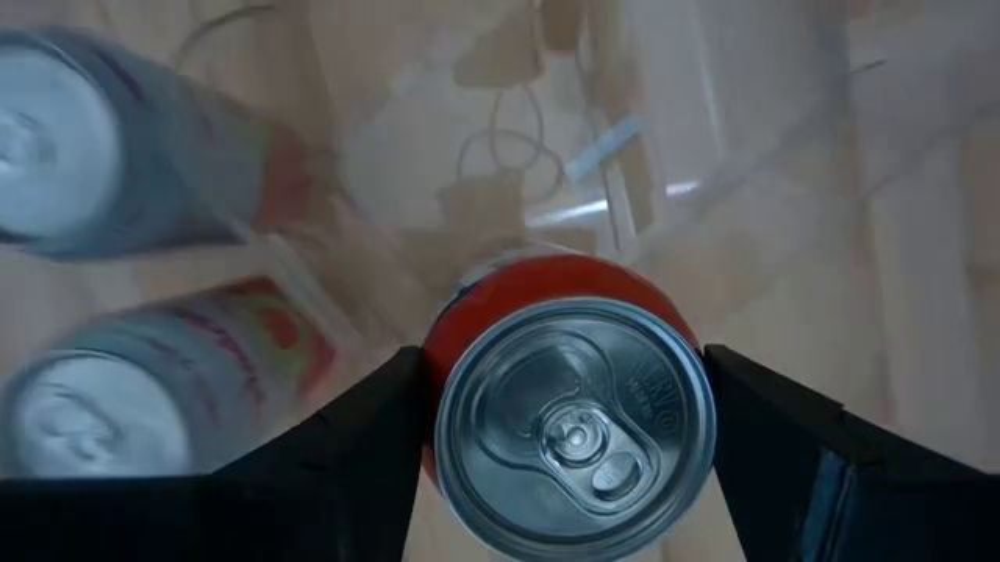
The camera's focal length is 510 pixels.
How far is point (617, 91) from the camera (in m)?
0.245
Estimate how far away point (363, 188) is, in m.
0.250
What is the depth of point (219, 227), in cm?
17.7
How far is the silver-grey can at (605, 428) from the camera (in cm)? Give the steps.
Actual size: about 5.1 cm
Edge pixels: (435, 428), (714, 428)
Size in the image = 714 - 435 = 279 px
Distance = focal length * actual size / size in the image = 510 * 5.1 / 279 = 9.3 cm
